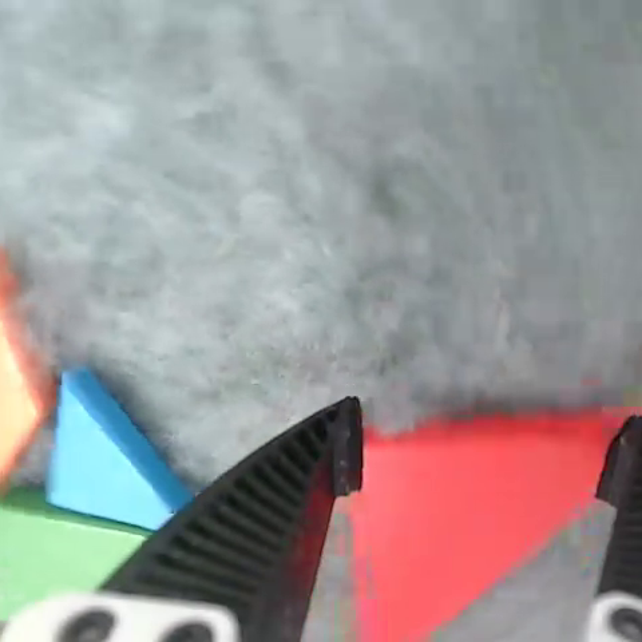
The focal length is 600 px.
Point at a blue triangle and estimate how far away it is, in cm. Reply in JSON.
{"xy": [107, 471], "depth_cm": 13.3}
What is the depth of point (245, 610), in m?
0.078
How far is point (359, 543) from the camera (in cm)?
14.6
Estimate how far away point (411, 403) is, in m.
0.135
